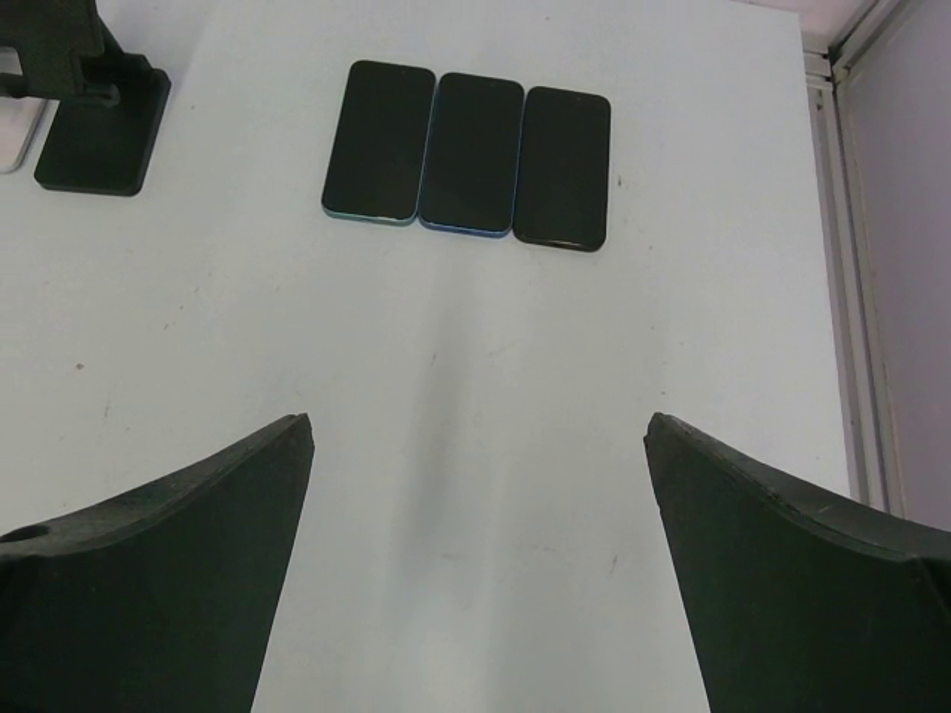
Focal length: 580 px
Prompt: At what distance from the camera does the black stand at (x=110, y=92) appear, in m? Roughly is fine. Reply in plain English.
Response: Relative to the camera, the black stand at (x=110, y=92) sits at a depth of 0.37 m.

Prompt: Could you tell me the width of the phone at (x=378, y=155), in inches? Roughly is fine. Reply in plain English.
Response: The phone at (x=378, y=155) is approximately 3 in in width.

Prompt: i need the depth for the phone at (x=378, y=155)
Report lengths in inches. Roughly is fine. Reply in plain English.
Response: The estimated depth of the phone at (x=378, y=155) from the camera is 17 in.

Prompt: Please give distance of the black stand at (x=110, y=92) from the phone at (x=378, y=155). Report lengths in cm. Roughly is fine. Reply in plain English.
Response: The estimated distance from the phone at (x=378, y=155) to the black stand at (x=110, y=92) is 18 cm.

